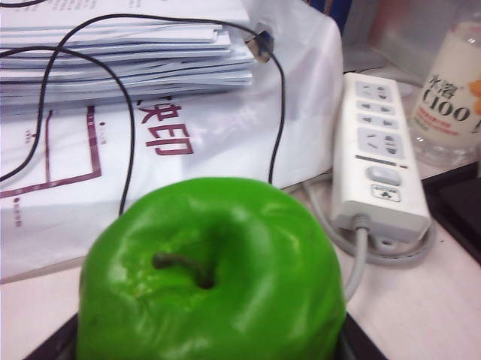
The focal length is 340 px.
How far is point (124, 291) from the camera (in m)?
0.081
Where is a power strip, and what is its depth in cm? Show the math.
Location: (376, 185)
Endpoints: (335, 155), (414, 159)
Size in the image = sqrt((414 - 335)^2 + (159 - 155)^2) = 79 px
Real size ≈ 5.7 cm
Distance from the camera = focal length * real size / size in the image = 340 * 5.7 / 79 = 24.5 cm
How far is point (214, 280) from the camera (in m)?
0.090
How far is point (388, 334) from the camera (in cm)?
20.6
